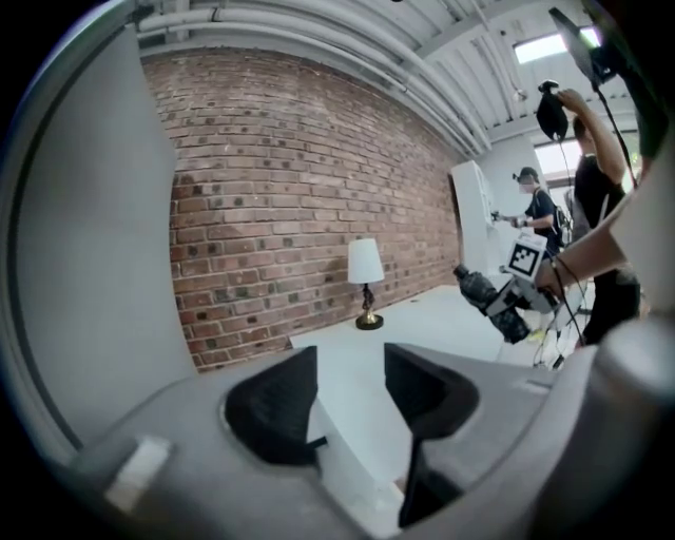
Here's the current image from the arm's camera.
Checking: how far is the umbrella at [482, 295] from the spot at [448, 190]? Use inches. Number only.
62.6
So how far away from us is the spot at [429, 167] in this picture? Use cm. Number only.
121.6
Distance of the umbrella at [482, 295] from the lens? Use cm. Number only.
29.7
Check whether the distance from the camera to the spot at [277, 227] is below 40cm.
No.
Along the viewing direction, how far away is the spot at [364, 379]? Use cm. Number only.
35.9
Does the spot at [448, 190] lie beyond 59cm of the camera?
Yes.
